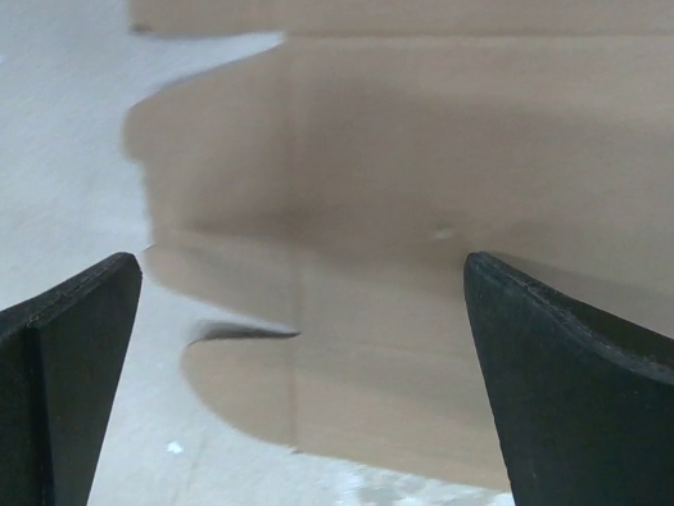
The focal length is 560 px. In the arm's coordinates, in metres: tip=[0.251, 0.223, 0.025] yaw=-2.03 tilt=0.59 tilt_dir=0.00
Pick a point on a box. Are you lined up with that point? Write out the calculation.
Box: at (542, 94)
Going straight down, the gripper lands at: (316, 238)
Error right in the image ≈ 0.056 m
Error up in the image ≈ 0.045 m
Image right, in the arm's axes = (cos(yaw), sin(yaw)) = (cos(-2.03), sin(-2.03)) = (-0.443, -0.896)
Image up, in the arm's axes = (-sin(yaw), cos(yaw)) = (0.896, -0.443)
Move = error right × image right + error up × image up = 0.056 × (-0.443, -0.896) + 0.045 × (0.896, -0.443) = (0.016, -0.070) m
Goal = tip + move = (0.251, 0.223) + (0.016, -0.070) = (0.267, 0.153) m
Distance to move = √(0.016² + (-0.070)²) = 0.072 m
Lined up (within 0.02 m)? 0.072 ≥ 0.02, so no
